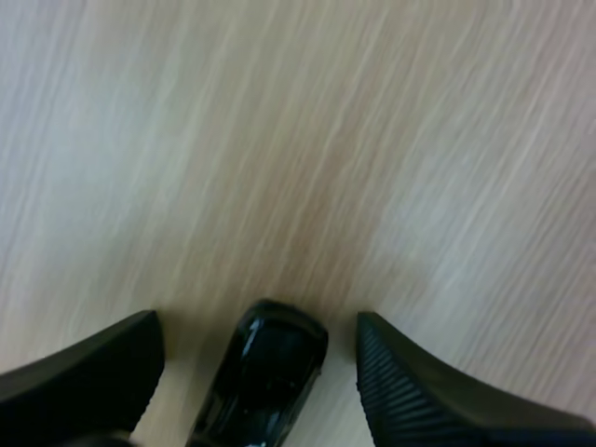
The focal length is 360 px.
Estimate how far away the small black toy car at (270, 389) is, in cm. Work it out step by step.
Real size: about 2.8 cm
Edges: (219, 367), (304, 404)
Size in pixels = sqrt((304 - 219)^2 + (404 - 367)^2) = 93 px
Depth = focal length * real size / size in pixels = 360 * 2.8 / 93 = 10.8 cm
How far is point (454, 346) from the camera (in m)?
0.124
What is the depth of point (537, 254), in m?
0.118
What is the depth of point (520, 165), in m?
0.114
